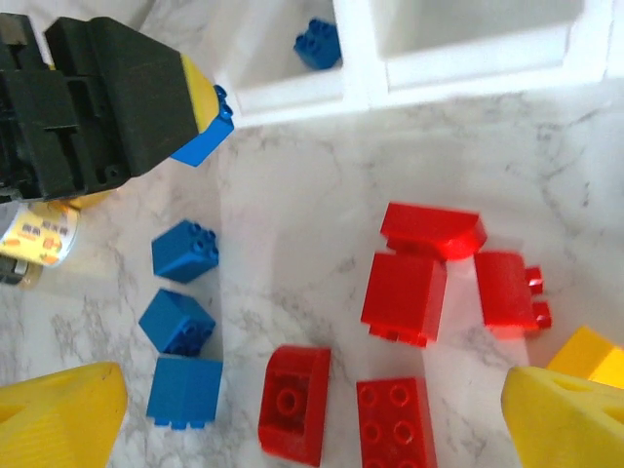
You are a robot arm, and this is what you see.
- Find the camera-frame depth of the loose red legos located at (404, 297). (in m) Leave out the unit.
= 0.187
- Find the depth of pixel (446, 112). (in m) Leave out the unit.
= 0.247
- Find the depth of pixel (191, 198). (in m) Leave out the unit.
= 0.350
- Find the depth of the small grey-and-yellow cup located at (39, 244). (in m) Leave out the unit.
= 0.405
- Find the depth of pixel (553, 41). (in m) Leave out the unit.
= 0.182
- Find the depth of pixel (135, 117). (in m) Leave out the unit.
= 0.153
